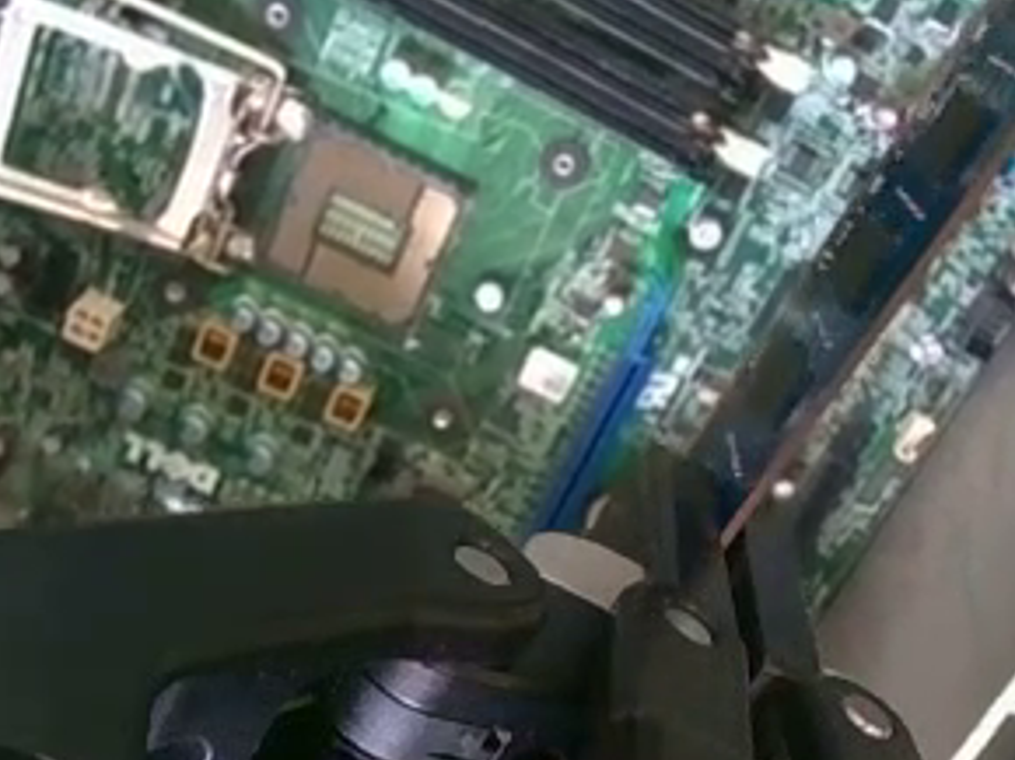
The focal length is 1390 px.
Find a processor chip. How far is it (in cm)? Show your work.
Position in the image: (358, 232)
Opposite edges: (290, 189), (437, 263)
Size in the image = √((437 - 290)² + (263 - 189)²) = 165 px
True size ≈ 4.0 cm
Distance = focal length · true size / size in the image = 1390 · 4.0 / 165 = 33.7 cm
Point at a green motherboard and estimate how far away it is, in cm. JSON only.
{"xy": [477, 295], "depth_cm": 35.2}
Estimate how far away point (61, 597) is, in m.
0.08
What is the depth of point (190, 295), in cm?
35.6
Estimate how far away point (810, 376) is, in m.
0.15
